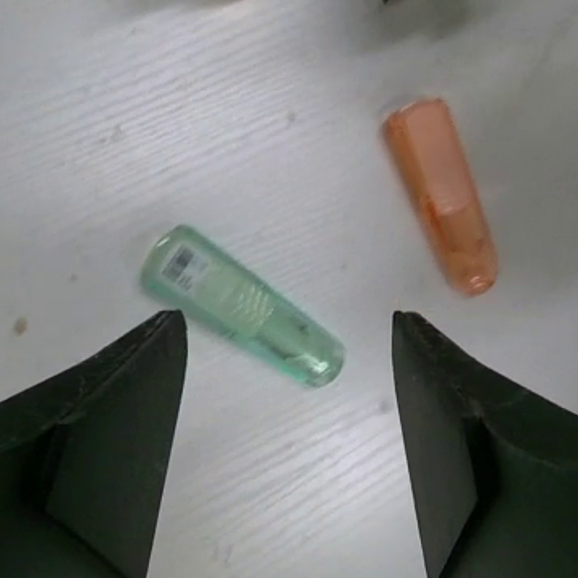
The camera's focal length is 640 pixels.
<question>With the picture turned half a revolution, where would the gripper lie relative to the orange tube, left or right?</question>
<answer>Right</answer>
<question>The orange tube sits toward which compass direction, west or east, if this photo was taken with the camera level and looking north?</question>
<answer>East</answer>
